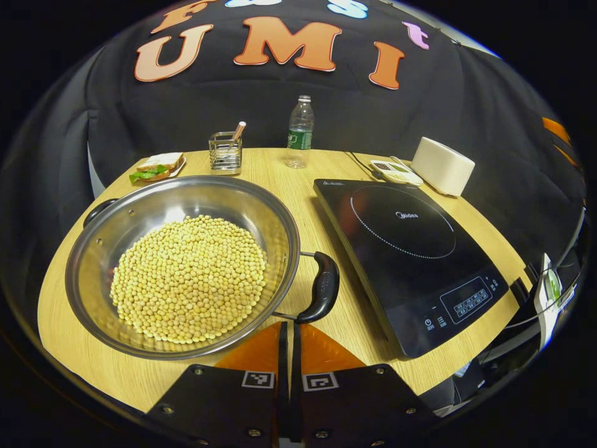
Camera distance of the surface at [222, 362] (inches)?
That's 2.9 in.
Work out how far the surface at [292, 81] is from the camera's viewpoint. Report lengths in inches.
Approximately 20.5 in.
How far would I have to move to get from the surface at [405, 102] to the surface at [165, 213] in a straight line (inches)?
Looks like 38.2 in.
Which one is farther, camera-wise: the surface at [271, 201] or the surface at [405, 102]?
The surface at [405, 102] sits farther back.
